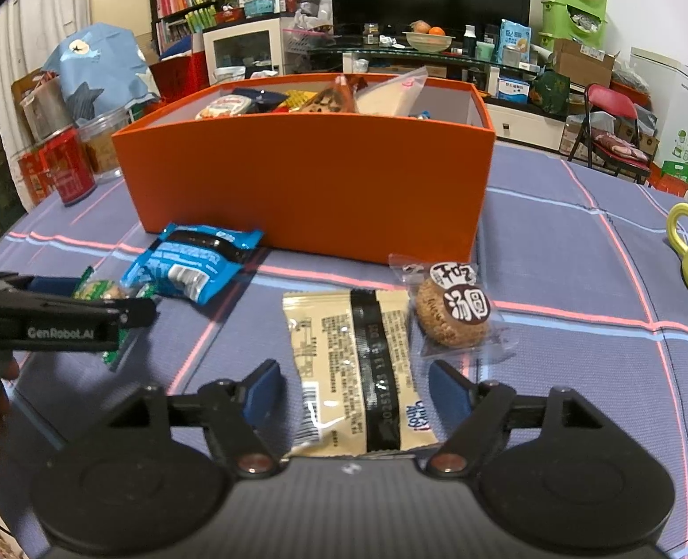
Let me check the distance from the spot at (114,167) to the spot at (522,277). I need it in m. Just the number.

0.541

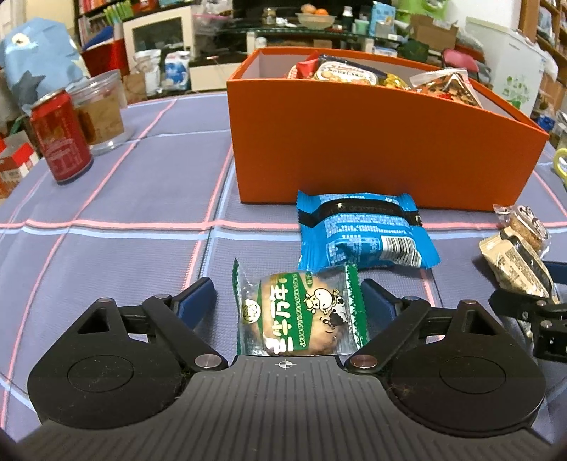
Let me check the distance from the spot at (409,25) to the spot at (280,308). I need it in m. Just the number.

1.917

